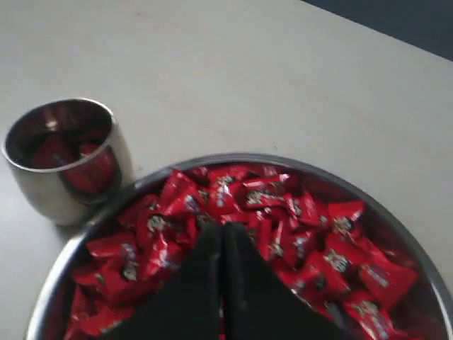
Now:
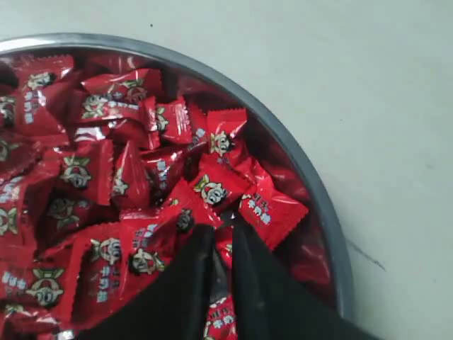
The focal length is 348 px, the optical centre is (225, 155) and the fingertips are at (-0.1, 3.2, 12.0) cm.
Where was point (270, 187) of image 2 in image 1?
[385, 260]
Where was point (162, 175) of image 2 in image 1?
[300, 247]
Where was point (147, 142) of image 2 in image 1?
[289, 223]
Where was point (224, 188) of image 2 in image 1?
[348, 259]
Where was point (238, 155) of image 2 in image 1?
[358, 235]
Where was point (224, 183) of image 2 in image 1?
[347, 256]
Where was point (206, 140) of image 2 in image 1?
[328, 224]
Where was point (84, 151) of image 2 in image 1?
[253, 226]
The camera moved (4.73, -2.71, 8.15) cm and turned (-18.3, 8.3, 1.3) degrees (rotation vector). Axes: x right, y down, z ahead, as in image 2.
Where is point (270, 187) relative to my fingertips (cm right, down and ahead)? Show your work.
In image 1: (385, 260)
Lens distortion: small
Without the rotation = (385, 260) rotated by (18.3, -8.3, -1.3) degrees = (323, 141)
Parallax in x = 323 − 270 = 53 px
Pixels from centre = 323 − 225 = 98 px
Depth = (focal length × move right − pixels from centre × move ahead) / parallax = (348 × 4.73 − 98 × 8.15) / 53 = (1646.04 − 798.7) / 53 = 847.34 / 53 = 16.0 cm
Right of the camera = (x − centre x) × depth / focal length = (270 − 225) × 16.0 / 348 = 2.1 cm
Down from the camera = (y − centre y) × depth / focal length = (187 − 155) × 16.0 / 348 = 1.5 cm
Offset = (right, down, depth) − fingertips = (2.1, 1.5, 16.0) − (-0.1, 3.2, 12.0) = (2.2, -1.7, 4.0) cm
If I closed now, would that point be between the fingertips? no
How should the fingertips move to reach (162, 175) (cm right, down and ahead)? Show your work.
In image 1: (300, 247)
Lens distortion: small
Without the rotation = (300, 247) rotated by (18.3, -8.3, -1.3) degrees = (247, 132)
Parallax in x = 247 − 162 = 85 px
Pixels from centre = 247 − 225 = 22 px
Depth = (focal length × move right − pixels from centre × move ahead) / parallax = (348 × 4.73 − 22 × 8.15) / 85 = (1646.04 − 179.3) / 85 = 1466.74 / 85 = 17.3 cm
Right of the camera = (x − centre x) × depth / focal length = (162 − 225) × 17.3 / 348 = -3.1 cm
Down from the camera = (y − centre y) × depth / focal length = (175 − 155) × 17.3 / 348 = 1.0 cm
Offset = (right, down, depth) − fingertips = (-3.1, 1.0, 17.3) − (-0.1, 3.2, 12.0) = (-3.0, -2.2, 5.3) cm
If I closed now, would that point be between the fingertips? no
